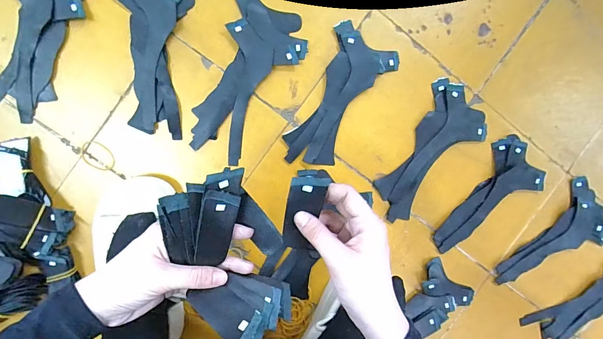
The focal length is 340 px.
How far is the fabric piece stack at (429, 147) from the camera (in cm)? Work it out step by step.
Opposite edges: (464, 86), (385, 218)
Real size ≈ 23.0 cm
Size in pixels = √((464 − 385)² + (218 − 86)²) = 154 px
Depth = focal length × real size / size in pixels = 340 × 23.0 / 154 = 50.8 cm
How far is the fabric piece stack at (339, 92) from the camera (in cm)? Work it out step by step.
Opposite edges: (367, 44), (287, 163)
Real size ≈ 20.3 cm
Size in pixels = √((367 − 287)² + (163 − 44)²) = 143 px
Depth = focal length × real size / size in pixels = 340 × 20.3 / 143 = 48.3 cm
